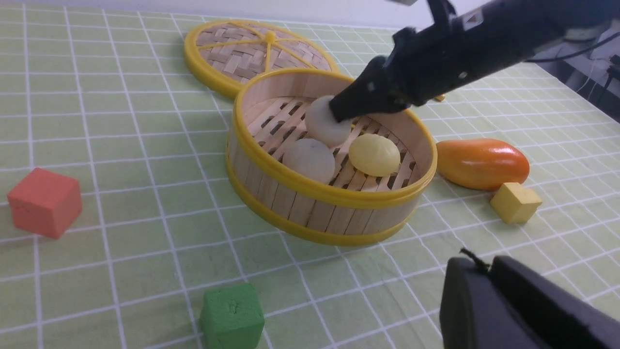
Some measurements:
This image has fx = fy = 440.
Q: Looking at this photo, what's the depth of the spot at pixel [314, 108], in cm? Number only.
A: 46.1
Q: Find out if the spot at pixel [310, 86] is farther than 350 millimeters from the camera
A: Yes
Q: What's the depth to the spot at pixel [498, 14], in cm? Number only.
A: 34.2
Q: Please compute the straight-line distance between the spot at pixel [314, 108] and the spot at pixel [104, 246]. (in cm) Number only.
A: 23.9
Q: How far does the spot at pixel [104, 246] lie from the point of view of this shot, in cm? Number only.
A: 34.2
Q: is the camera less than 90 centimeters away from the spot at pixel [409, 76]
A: Yes
